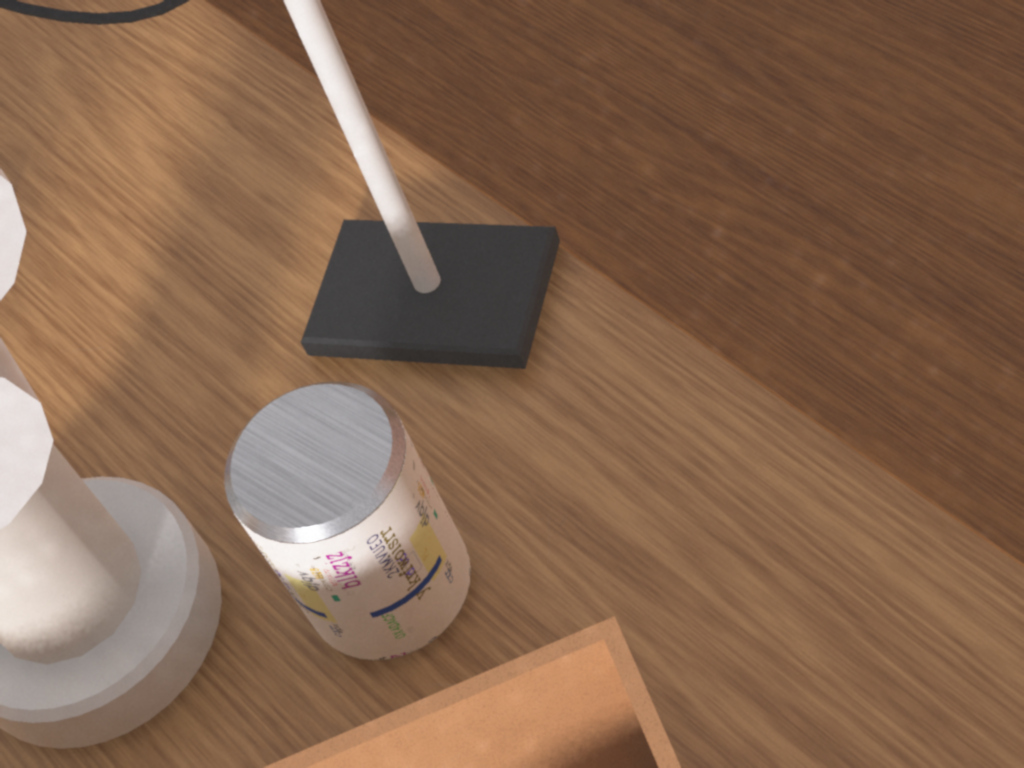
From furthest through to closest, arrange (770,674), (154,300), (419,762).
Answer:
(154,300) → (770,674) → (419,762)

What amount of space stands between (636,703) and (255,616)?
0.251 metres

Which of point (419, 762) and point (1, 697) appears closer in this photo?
point (419, 762)

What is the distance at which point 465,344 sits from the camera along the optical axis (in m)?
0.842

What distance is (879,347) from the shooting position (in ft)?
5.544

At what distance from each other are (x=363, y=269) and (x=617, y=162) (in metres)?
1.044

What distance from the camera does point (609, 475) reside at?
31.53 inches

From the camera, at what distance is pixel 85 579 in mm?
745

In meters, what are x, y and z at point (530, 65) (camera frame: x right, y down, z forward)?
(0.020, -0.351, 2.006)

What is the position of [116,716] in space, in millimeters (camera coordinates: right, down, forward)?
(-167, 140, 768)

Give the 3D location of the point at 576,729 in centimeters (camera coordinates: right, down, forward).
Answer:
(2.4, 12.6, 66.3)

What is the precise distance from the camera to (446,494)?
2.675ft

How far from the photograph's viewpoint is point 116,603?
768 mm

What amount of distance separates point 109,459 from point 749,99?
1.169 meters

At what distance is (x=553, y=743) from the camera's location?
665 millimetres

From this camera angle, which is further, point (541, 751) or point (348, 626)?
point (348, 626)

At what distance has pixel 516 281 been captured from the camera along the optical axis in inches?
33.70

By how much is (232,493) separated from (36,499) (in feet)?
0.248

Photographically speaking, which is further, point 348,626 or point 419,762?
point 348,626

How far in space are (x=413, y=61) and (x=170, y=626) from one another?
1.367 meters

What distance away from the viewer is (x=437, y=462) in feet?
2.711

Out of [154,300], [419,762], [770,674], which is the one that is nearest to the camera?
[419,762]

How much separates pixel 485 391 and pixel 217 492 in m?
0.133
